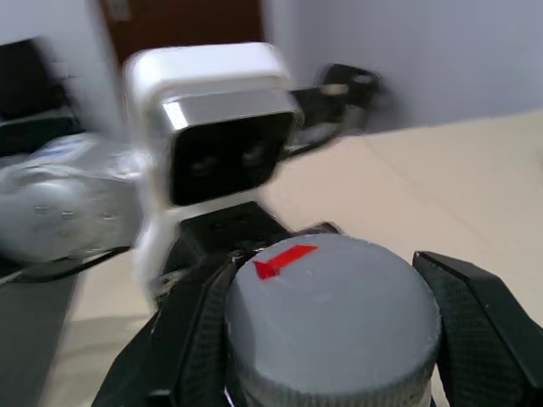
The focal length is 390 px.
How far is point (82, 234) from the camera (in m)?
0.202
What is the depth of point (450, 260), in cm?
9.2
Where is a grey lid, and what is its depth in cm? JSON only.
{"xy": [332, 327], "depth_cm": 7.6}
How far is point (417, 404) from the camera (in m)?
0.077
